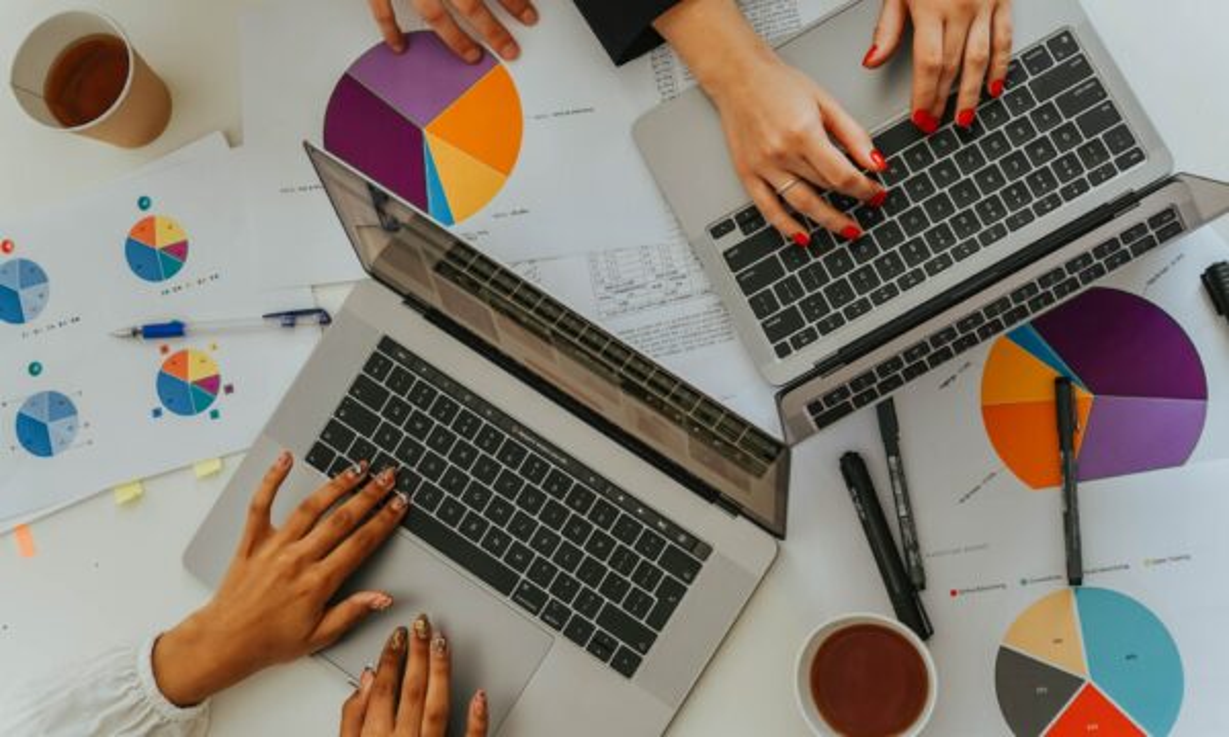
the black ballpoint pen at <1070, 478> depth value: 39.8 inches
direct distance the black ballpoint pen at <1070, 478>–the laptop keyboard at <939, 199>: 7.9 inches
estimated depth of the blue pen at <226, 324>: 43.0 inches
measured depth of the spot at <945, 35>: 39.1 inches
